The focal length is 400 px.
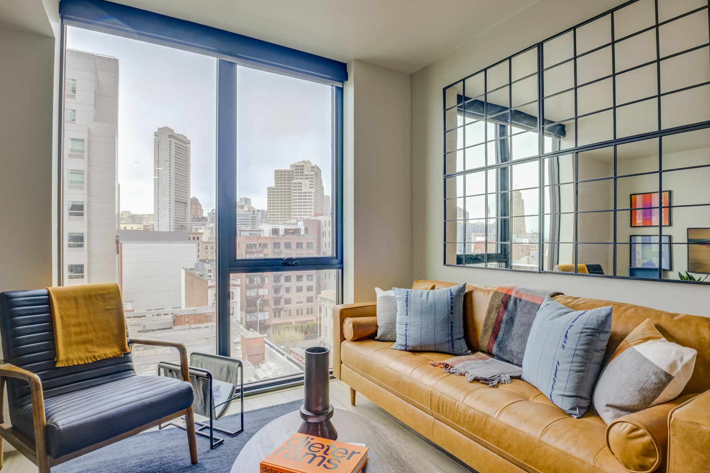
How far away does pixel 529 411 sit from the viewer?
1.62m

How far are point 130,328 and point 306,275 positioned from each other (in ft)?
4.40

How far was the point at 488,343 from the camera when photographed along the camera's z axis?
2444 mm

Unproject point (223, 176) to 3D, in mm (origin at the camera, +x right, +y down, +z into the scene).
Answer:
(-995, -454, 2998)

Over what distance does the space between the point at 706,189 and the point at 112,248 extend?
3375mm

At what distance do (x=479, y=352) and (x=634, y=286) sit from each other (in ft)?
3.06

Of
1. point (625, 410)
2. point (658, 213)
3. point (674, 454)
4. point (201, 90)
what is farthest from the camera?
point (201, 90)

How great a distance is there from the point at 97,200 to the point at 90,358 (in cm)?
105

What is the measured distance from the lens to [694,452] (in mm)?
1093

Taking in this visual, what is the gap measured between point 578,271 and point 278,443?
196cm

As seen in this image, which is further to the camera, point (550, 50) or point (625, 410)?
point (550, 50)

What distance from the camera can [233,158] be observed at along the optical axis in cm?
305

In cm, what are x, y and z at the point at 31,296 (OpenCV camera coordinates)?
(-166, 31, 203)

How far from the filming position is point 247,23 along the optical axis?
113 inches

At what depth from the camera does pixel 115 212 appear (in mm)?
2648

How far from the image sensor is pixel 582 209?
237 centimetres

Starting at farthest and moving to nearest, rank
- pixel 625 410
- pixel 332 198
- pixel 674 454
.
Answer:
1. pixel 332 198
2. pixel 625 410
3. pixel 674 454

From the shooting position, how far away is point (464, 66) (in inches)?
125

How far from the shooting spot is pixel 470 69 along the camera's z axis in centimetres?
313

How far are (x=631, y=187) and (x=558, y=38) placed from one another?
1.07 metres

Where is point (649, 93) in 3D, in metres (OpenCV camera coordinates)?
(1.55, -0.75, 2.08)
